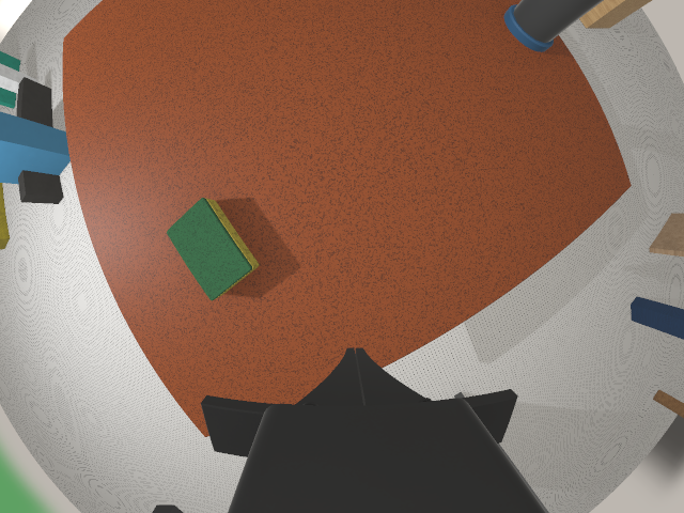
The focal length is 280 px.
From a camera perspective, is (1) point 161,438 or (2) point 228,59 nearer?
(2) point 228,59

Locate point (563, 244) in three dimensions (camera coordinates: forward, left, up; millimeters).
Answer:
(300, -310, 17)

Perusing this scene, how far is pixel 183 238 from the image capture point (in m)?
0.260

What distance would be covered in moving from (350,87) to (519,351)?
1.242 metres

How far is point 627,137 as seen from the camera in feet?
3.014

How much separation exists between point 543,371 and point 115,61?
1.795 metres

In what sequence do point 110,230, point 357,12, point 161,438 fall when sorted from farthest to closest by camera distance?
point 161,438 → point 110,230 → point 357,12

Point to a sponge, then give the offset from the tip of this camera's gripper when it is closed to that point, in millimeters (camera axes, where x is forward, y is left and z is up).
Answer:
[212,248], offset (124, 139, 60)

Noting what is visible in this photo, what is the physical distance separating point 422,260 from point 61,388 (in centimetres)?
228.3

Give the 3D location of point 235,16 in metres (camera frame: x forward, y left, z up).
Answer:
(0.262, 0.148, 0.334)

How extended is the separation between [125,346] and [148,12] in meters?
1.315

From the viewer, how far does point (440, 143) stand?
11.26 inches

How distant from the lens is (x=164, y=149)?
11.02 inches

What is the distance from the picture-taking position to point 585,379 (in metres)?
1.050

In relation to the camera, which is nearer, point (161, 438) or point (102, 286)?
point (102, 286)

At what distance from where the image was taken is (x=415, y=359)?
1.001 metres

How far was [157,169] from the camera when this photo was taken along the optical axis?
0.926 feet

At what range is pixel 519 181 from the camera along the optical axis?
29.1 cm
